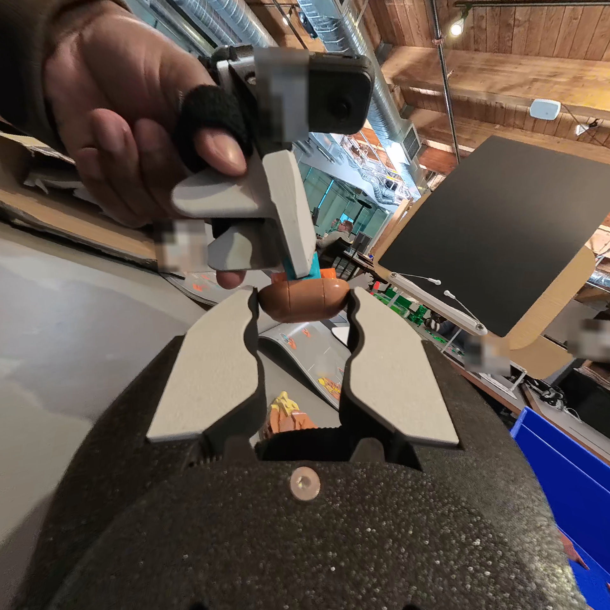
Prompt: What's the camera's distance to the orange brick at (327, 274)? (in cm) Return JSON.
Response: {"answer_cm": 12.6}

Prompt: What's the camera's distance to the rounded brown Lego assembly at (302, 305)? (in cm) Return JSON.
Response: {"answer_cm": 11.9}

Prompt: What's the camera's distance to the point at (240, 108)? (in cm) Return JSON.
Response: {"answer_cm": 11.8}

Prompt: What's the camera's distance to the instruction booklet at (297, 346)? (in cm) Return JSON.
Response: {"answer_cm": 35.2}

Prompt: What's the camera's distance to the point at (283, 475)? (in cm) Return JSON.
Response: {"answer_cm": 5.1}

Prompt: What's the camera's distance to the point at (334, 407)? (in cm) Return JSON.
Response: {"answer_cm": 31.5}

